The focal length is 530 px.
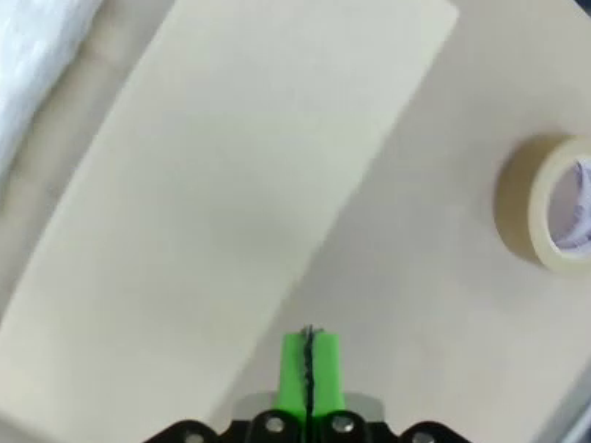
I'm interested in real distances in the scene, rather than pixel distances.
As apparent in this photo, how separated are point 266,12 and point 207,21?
0.093ft

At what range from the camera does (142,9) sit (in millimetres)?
326

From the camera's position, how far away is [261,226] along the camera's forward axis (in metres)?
0.255

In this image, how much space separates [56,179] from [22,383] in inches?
5.76

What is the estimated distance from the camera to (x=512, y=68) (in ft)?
1.259

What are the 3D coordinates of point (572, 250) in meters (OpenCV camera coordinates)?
(0.225, 0.023, 0.385)

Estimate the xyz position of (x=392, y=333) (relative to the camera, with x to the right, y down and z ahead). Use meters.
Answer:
(0.077, 0.089, 0.408)

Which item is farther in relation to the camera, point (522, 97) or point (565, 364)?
point (565, 364)

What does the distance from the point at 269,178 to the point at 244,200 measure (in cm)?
1.6

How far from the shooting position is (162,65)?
239mm

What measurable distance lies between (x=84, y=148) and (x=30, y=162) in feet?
0.135

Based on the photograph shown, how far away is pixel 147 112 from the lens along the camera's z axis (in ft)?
0.789

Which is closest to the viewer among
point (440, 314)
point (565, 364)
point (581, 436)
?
point (440, 314)

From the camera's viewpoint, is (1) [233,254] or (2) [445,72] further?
(2) [445,72]

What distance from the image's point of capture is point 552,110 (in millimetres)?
398

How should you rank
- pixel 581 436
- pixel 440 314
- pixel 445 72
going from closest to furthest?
pixel 445 72 < pixel 440 314 < pixel 581 436

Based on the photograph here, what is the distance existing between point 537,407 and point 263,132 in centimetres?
40.0

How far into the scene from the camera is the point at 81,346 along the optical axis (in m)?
0.250

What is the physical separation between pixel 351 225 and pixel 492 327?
0.163 metres

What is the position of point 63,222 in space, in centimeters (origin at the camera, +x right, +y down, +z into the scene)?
(-11.6, 0.0, 24.6)

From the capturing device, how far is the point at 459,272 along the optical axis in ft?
1.341

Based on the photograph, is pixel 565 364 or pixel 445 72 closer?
pixel 445 72

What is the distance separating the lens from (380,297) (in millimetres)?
399
